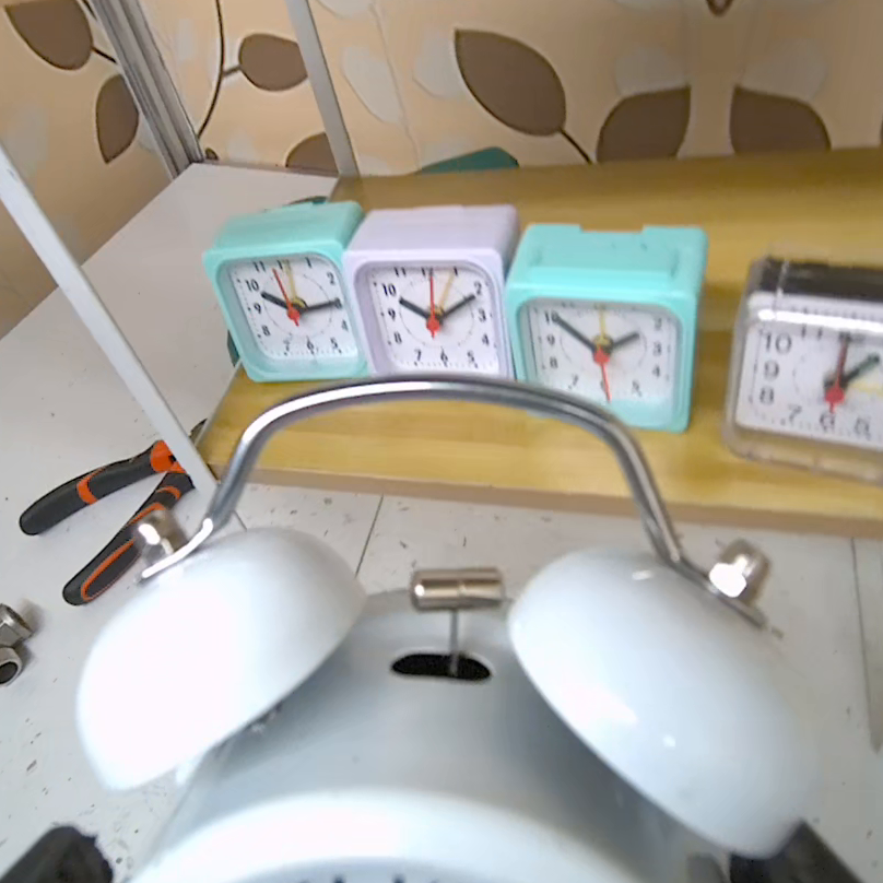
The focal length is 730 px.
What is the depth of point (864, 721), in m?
0.335
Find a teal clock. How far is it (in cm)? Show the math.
Location: (601, 295)
Edge pixels: (506, 312), (696, 331)
Size in the image = √((696 - 506)² + (331 - 312)²) = 191 px
Physical size ≈ 5.8 cm
Distance from the camera = focal length · physical size / size in the image = 730 · 5.8 / 191 = 22.2 cm
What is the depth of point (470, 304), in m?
0.259
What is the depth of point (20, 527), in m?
0.541
